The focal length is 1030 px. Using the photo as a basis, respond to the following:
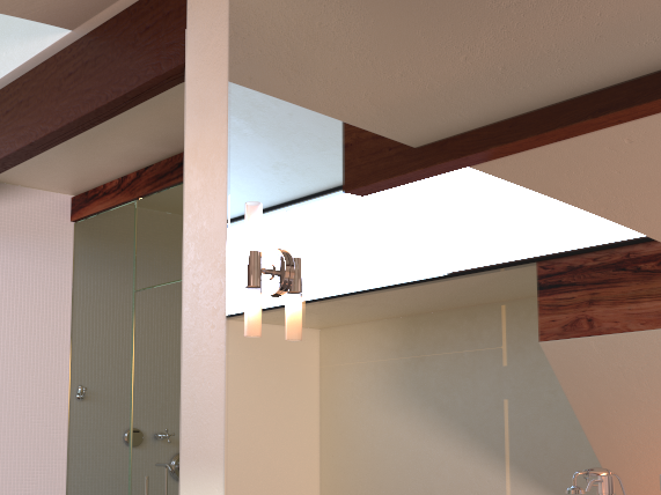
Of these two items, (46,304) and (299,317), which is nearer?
(299,317)

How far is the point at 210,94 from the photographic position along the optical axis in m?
2.92

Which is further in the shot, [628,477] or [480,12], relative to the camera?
[480,12]

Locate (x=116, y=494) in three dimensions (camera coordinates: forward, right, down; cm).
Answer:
(504, -107, 123)

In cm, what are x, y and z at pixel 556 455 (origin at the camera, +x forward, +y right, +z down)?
(182, 41, 37)

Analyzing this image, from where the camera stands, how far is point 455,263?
208cm

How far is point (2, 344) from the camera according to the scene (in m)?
5.37

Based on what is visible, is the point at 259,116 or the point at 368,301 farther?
the point at 259,116

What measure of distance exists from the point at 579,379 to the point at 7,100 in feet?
9.56

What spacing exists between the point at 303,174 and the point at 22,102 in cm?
182

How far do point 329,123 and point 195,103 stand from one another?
64 cm

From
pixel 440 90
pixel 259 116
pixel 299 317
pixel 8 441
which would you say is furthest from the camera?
pixel 8 441

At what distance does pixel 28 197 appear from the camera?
5638 millimetres

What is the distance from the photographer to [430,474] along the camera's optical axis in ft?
6.71

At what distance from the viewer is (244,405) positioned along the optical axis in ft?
8.37

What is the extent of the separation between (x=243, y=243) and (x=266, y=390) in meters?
0.40

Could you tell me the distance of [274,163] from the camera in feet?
8.56

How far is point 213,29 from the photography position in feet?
9.72

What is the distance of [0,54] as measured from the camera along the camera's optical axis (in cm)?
413

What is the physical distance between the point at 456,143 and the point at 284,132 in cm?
60

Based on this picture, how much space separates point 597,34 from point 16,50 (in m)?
2.71

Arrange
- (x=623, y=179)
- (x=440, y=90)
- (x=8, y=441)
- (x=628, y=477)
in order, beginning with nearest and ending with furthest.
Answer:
(x=628, y=477) < (x=623, y=179) < (x=440, y=90) < (x=8, y=441)

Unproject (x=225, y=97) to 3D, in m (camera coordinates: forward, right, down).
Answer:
(2.86, -0.29, -0.40)
